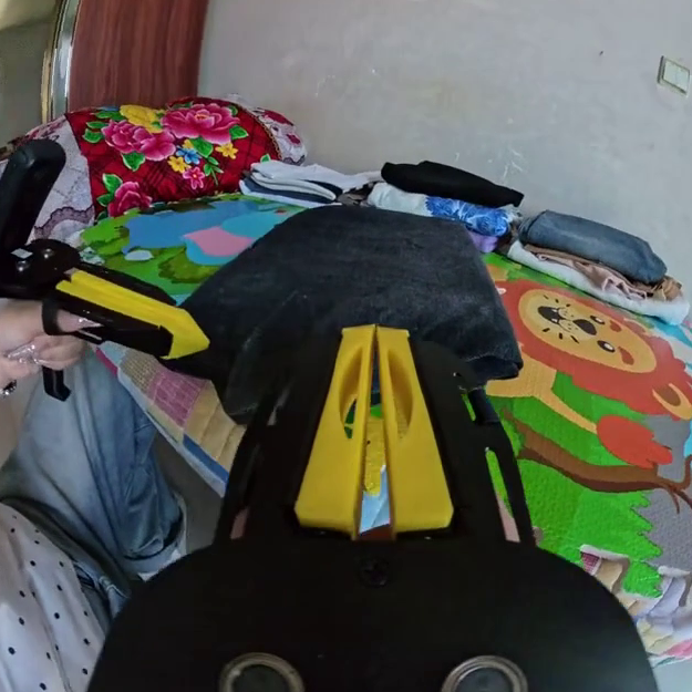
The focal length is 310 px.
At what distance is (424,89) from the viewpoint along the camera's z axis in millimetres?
1027

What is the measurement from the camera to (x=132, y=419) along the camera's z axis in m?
0.591

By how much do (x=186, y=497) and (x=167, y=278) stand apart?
771mm

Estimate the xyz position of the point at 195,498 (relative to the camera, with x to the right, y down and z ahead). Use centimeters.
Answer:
(-51.8, 51.6, 92.8)

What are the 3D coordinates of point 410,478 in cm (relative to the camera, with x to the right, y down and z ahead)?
(1.4, 3.0, 6.6)

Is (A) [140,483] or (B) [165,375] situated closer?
(B) [165,375]

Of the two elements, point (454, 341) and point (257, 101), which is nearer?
point (454, 341)

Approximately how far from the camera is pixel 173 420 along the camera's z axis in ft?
1.288

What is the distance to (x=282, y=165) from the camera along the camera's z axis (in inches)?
44.76

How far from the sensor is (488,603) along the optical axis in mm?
38

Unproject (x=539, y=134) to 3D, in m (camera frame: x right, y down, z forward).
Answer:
(0.742, -0.827, 0.890)

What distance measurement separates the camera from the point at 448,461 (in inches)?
2.69

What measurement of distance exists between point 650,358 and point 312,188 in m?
1.064

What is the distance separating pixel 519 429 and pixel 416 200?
2.601 ft

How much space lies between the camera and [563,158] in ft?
2.911

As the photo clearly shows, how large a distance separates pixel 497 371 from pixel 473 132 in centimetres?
123.5

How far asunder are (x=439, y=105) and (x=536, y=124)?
1.370 feet

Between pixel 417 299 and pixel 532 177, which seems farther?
pixel 532 177

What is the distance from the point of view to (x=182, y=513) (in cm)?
79.1

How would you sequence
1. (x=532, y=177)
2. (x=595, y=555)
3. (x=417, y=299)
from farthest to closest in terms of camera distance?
(x=532, y=177), (x=417, y=299), (x=595, y=555)

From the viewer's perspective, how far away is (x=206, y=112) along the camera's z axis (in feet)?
3.650

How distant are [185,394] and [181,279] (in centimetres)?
25.9

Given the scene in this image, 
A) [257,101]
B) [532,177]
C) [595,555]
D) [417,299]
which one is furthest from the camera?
[257,101]
